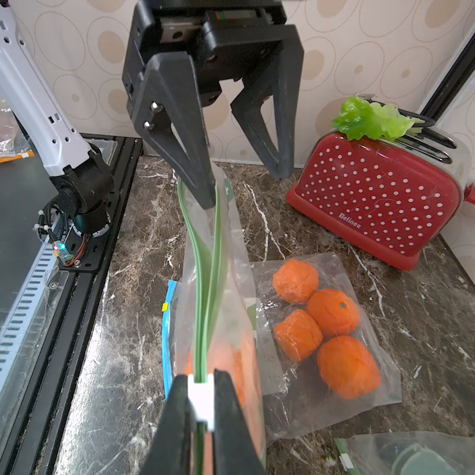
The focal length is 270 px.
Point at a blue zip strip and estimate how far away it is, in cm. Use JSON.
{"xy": [171, 282], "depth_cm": 47.1}
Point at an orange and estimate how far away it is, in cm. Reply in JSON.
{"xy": [348, 370], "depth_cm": 34.6}
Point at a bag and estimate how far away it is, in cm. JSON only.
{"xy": [303, 406], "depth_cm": 37.2}
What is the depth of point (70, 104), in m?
0.678
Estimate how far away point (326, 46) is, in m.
0.577
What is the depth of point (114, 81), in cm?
63.7
